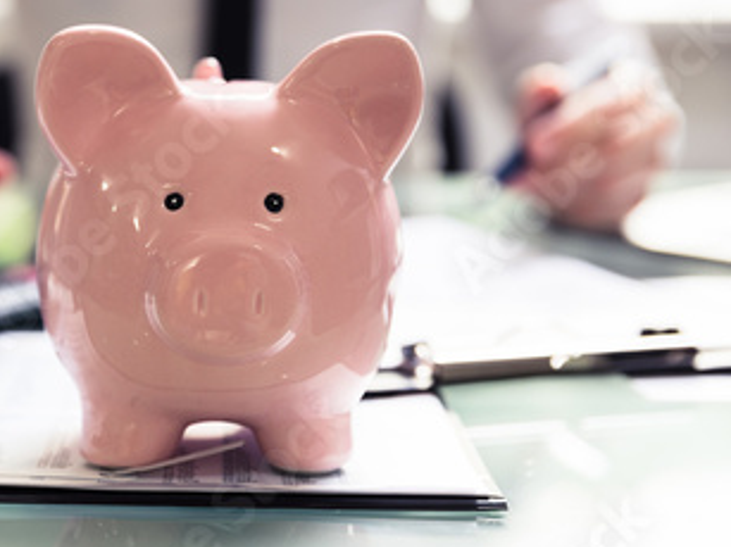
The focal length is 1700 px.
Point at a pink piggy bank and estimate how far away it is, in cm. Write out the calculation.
Location: (222, 241)
Opposite edges: (170, 455), (217, 65)
Size in pixels = √((217 − 170)² + (455 − 65)²) = 393 px
True size ≈ 12.0 cm
Distance = focal length × true size ÷ size in pixels = 1700 × 12.0 ÷ 393 = 51.9 cm
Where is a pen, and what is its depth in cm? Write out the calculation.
Location: (548, 108)
Opposite edges: (498, 179), (605, 55)
Size in pixels = √((605 − 498)² + (179 − 55)²) = 164 px
True size ≈ 8.9 cm
Distance = focal length × true size ÷ size in pixels = 1700 × 8.9 ÷ 164 = 92.3 cm
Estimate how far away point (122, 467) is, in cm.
53.2
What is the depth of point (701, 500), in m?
0.524
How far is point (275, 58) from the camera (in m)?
1.159
